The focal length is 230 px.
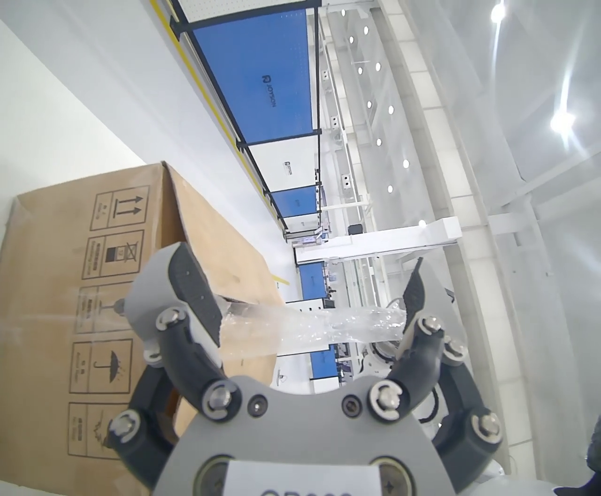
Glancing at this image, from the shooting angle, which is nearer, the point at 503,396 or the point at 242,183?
the point at 242,183

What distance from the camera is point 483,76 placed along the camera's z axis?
442.1 cm

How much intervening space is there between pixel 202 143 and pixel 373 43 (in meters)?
8.40

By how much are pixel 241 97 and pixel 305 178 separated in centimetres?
189.5

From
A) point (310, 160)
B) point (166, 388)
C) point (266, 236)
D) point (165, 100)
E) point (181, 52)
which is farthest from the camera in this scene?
point (266, 236)

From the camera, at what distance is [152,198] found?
170 millimetres

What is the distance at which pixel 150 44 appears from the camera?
1.35 metres

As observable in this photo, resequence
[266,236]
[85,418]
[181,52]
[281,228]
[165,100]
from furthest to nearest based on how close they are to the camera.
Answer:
[281,228] > [266,236] > [181,52] > [165,100] > [85,418]

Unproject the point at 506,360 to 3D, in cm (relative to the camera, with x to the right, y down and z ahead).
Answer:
(491.9, 275.9, 516.7)

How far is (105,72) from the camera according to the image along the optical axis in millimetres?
992

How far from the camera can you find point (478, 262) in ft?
19.12

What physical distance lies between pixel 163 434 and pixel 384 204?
839.0 cm

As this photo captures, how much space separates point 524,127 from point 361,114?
17.352ft

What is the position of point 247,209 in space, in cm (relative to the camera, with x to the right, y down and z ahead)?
(-83.3, -55.1, 317.6)

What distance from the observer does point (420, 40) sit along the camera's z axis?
600.1cm

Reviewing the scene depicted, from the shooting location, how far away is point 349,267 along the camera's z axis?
26.762 ft

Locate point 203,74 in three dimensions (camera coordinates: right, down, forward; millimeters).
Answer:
(-1012, -1700, 2103)

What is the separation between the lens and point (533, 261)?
4.53 metres

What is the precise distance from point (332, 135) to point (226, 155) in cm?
593.1

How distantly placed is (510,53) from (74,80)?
20.424ft

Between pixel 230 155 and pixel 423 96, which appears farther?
pixel 423 96

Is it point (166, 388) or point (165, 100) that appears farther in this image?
point (165, 100)

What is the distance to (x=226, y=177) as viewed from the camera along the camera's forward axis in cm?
249.4
